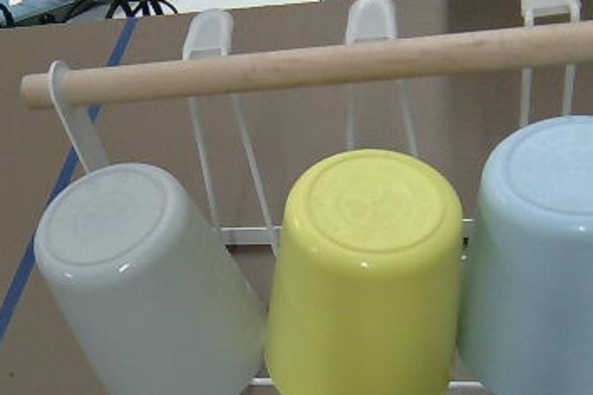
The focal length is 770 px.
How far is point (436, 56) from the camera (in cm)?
26.4
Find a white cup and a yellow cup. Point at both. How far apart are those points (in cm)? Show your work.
White cup: at (163, 312), depth ≈ 26.3 cm
Yellow cup: at (364, 305), depth ≈ 24.8 cm
Offset in the image plane ≈ 6.6 cm
Depth offset = 26.3 - 24.8 = 1.5 cm
Distance = √(offset in the image plane² + depth offset²) = √(6.6² + 1.5²) = 6.8 cm
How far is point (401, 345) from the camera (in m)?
0.262
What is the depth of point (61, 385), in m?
0.427
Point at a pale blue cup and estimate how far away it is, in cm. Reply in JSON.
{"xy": [568, 278], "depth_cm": 24.0}
